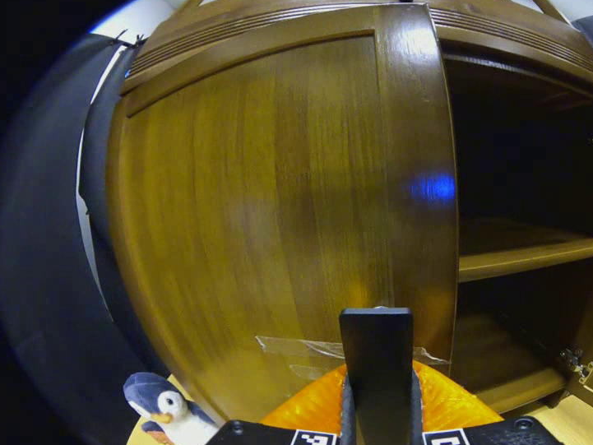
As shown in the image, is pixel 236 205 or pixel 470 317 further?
pixel 470 317

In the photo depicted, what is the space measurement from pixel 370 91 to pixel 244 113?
0.063m

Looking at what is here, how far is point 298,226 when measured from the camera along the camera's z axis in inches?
5.08

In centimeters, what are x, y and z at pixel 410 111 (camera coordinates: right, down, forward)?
(4.9, -6.2, 10.6)

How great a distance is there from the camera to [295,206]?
12.7cm

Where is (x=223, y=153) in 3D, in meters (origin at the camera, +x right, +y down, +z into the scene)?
(-0.041, -0.041, 0.132)

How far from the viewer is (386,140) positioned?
11.5cm

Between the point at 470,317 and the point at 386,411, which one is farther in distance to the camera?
the point at 470,317

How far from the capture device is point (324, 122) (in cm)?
11.7

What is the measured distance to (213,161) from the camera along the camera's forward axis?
0.134m

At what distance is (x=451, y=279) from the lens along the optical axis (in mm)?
117

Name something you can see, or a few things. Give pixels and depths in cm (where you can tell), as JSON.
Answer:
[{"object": "stuffed penguin", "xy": [166, 423]}, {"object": "flat black handle", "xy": [376, 344], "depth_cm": 9.7}]

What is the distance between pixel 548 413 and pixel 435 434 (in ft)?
1.520

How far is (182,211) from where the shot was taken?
14.6cm

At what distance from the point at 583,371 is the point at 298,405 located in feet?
1.315

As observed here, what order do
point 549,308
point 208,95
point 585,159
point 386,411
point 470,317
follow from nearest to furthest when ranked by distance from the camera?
point 386,411 → point 208,95 → point 585,159 → point 549,308 → point 470,317

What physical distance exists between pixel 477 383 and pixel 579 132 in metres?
0.440

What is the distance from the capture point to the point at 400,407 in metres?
0.090
